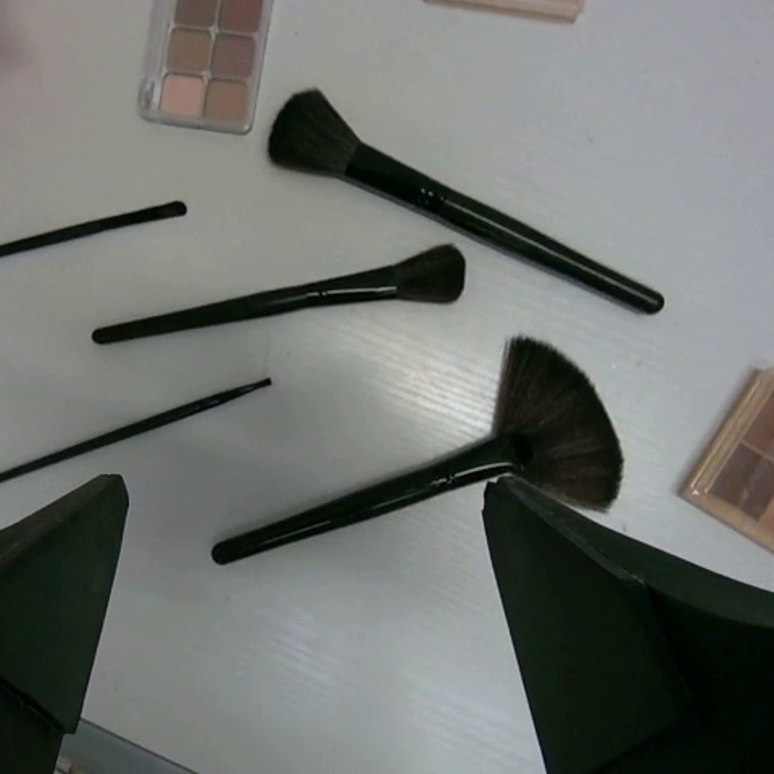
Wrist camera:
Splitting the photo down the middle, which half would be wrong to throw away if the multicoloured palette @ (757, 476) is needed, right or left?
Answer: Right
If a perception system reported the black fan brush @ (552, 439)'s side relative to the gripper in the camera view with left and right swapped by a bug, which side would it report, right or left?
Answer: Left
In the camera image, which one lacks the other on its left side: the black fan brush @ (552, 439) or the multicoloured palette @ (757, 476)?
Answer: The black fan brush
